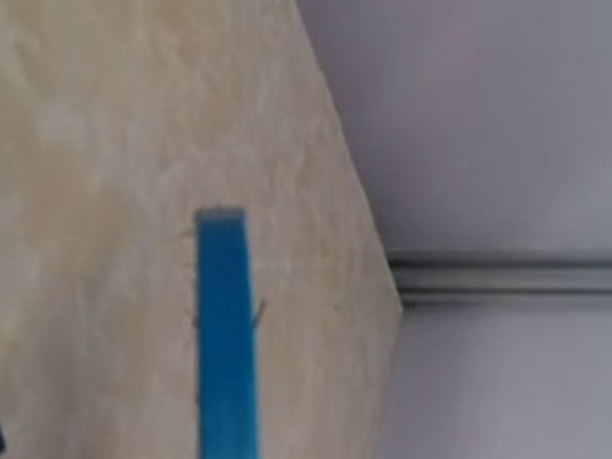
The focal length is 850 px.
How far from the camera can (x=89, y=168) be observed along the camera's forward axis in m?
0.268

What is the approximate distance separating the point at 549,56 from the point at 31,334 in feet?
1.211

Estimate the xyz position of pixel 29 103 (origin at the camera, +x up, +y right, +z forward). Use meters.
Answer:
(0.037, -0.080, 0.239)

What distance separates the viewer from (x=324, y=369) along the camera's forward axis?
18.42 inches

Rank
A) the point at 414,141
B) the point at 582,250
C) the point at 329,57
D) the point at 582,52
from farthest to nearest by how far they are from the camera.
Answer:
the point at 582,250
the point at 414,141
the point at 329,57
the point at 582,52

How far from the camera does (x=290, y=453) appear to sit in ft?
1.380

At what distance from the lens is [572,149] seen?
549mm

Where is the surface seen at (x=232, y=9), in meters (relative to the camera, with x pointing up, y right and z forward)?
(0.097, -0.032, 0.371)

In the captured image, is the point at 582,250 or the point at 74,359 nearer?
the point at 74,359

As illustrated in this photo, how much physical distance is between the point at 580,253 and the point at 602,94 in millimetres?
147

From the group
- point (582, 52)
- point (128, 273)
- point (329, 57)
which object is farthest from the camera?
point (329, 57)

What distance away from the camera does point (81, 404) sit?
0.258m

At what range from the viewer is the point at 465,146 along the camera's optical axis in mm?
568

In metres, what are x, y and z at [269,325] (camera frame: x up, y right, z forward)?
(-0.045, -0.017, 0.398)

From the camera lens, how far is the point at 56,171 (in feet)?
0.824

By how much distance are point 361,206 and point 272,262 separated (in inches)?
5.75

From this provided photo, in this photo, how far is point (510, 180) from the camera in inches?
22.95

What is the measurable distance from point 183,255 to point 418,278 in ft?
1.164

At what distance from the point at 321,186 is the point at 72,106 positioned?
8.89 inches

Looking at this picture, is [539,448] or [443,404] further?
[443,404]

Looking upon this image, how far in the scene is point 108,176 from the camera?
0.277 m

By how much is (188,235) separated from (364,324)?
0.235 metres

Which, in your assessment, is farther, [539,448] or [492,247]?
[492,247]
